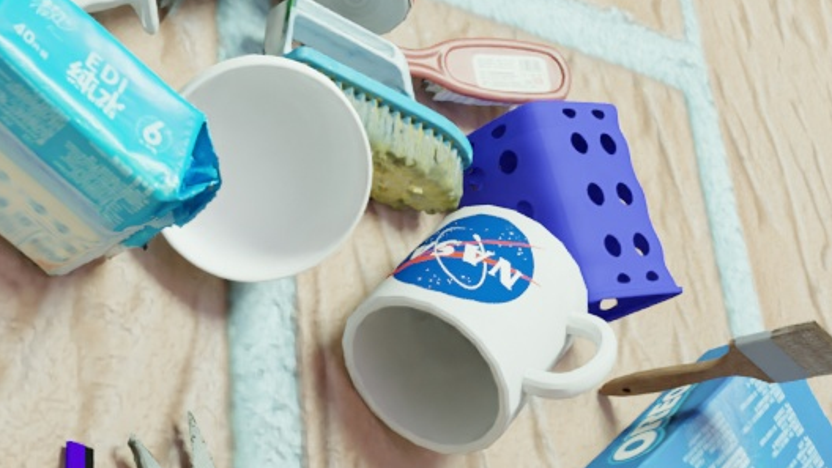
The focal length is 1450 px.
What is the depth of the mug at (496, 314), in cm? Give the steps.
Opposite edges: (358, 394), (581, 271)
Real size across the view: about 12.5 cm
Apparent size = sqrt((581 - 358)^2 + (394 - 271)^2) = 255 px
Depth = focal length * real size / apparent size = 1450 * 12.5 / 255 = 71.1 cm
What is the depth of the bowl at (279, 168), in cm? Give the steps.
Opposite edges: (266, 54), (266, 281)
Real size across the view: about 10.7 cm
Apparent size = 281 - 54 = 227 px
Depth = focal length * real size / apparent size = 1450 * 10.7 / 227 = 68.3 cm
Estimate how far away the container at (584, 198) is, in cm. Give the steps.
Opposite edges: (526, 103), (605, 321)
Real size across the view: about 12.9 cm
Apparent size = sqrt((605 - 526)^2 + (321 - 103)^2) = 232 px
Depth = focal length * real size / apparent size = 1450 * 12.9 / 232 = 80.6 cm
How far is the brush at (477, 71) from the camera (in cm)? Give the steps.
Opposite edges: (408, 69), (570, 69)
Real size across the view: about 9.3 cm
Apparent size = 570 - 408 = 162 px
Depth = focal length * real size / apparent size = 1450 * 9.3 / 162 = 83.2 cm
